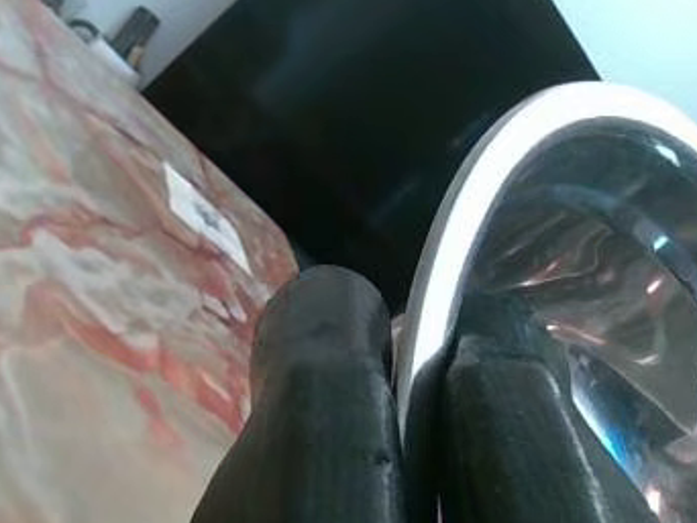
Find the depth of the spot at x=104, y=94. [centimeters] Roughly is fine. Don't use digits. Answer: Seventy-four centimetres
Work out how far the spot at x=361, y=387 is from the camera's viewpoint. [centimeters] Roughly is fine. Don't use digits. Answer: Seven centimetres
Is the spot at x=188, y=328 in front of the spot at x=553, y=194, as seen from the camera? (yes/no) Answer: No
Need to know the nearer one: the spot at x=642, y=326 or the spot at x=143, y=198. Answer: The spot at x=642, y=326
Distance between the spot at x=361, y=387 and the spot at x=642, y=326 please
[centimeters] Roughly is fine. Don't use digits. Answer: Twelve centimetres
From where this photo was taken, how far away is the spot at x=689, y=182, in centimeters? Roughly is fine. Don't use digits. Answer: Fifteen centimetres
